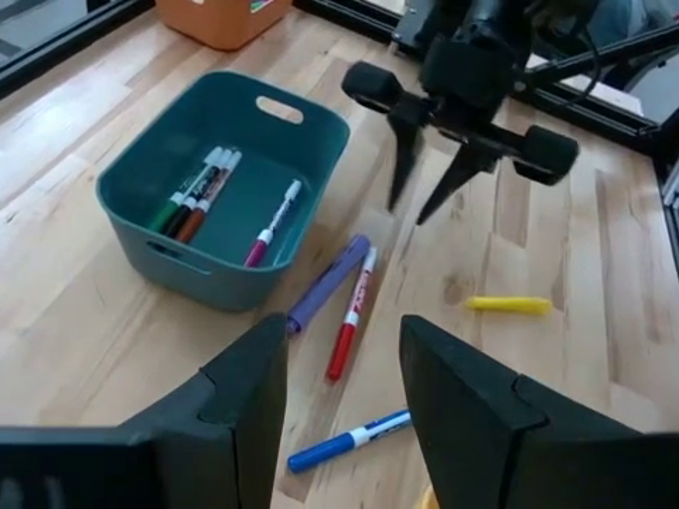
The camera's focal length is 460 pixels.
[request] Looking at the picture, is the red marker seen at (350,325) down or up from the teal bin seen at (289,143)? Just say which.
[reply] down
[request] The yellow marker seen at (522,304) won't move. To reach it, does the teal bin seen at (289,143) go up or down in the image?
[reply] down
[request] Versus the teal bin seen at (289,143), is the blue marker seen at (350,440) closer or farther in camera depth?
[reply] closer
